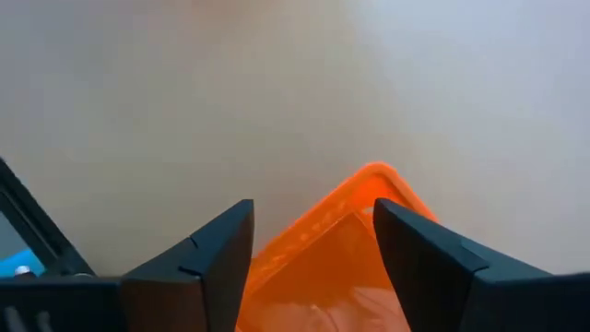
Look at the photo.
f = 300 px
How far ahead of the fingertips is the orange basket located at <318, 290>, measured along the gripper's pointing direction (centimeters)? 4.0
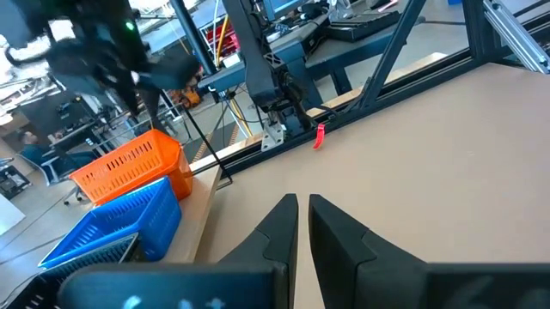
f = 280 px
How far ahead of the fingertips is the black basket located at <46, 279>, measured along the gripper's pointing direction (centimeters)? 7.4
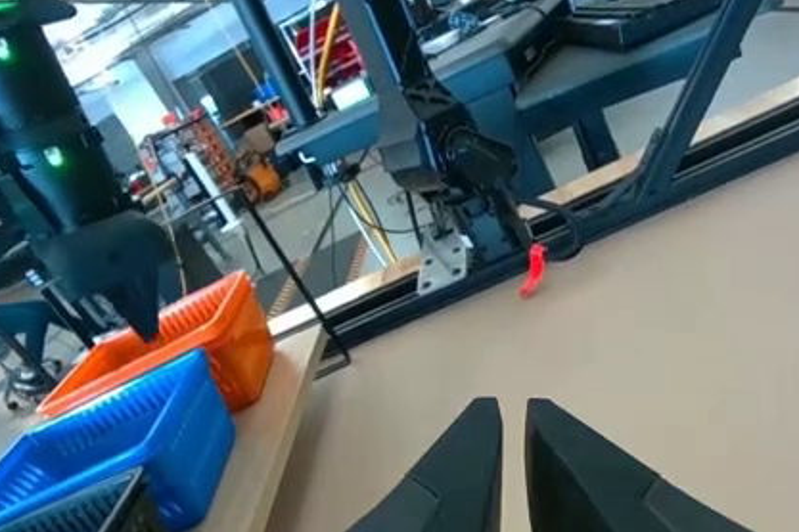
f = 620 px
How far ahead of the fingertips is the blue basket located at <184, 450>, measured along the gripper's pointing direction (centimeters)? 21.8
